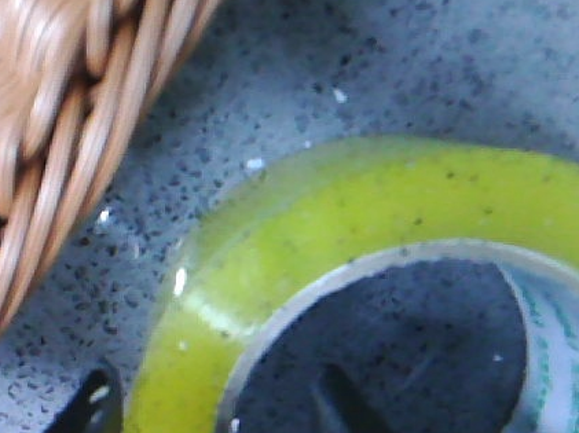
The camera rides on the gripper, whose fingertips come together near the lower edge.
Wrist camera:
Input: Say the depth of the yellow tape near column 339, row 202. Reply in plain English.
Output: The camera is separated from the yellow tape near column 339, row 202 by 11.3 cm.
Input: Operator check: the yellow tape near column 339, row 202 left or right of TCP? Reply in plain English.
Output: Relative to my fingers, the yellow tape near column 339, row 202 is on my right.
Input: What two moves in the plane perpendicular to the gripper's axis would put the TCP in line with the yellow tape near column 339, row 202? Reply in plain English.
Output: The sideways and vertical offset from the gripper's axis to the yellow tape near column 339, row 202 is 2.1 cm to the right and 3.6 cm up.
